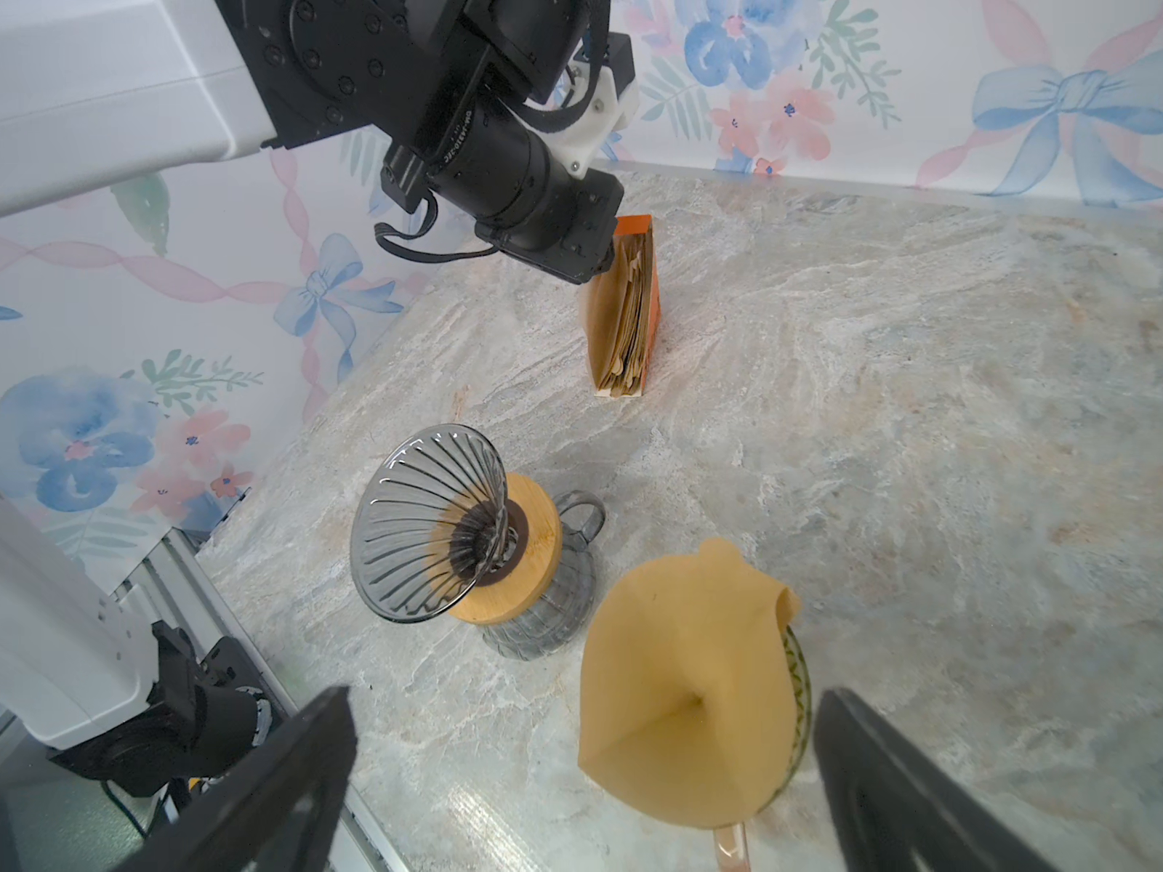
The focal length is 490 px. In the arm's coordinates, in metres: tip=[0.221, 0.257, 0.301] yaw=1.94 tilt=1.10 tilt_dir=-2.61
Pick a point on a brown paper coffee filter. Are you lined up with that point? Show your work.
Brown paper coffee filter: pixel (688, 710)
Spot straight below the gripper: (682, 757)
Error right in the picture ≈ -0.002 m
Error up in the picture ≈ 0.022 m
Picture right, in the arm's axes = (cos(yaw), sin(yaw)) = (cos(1.94), sin(1.94)) = (-0.361, 0.933)
Picture up, in the arm's axes = (-sin(yaw), cos(yaw)) = (-0.933, -0.361)
Move = error right × picture right + error up × picture up = -0.002 × (-0.361, 0.933) + 0.022 × (-0.933, -0.361) = (-0.020, -0.010) m
Target = tip + move = (0.221, 0.257) + (-0.020, -0.010) = (0.201, 0.247) m
Length of the move = √((-0.020)² + (-0.010)²) = 0.022 m
Lined up (within 0.02 m)? 0.022 ≥ 0.02, so no
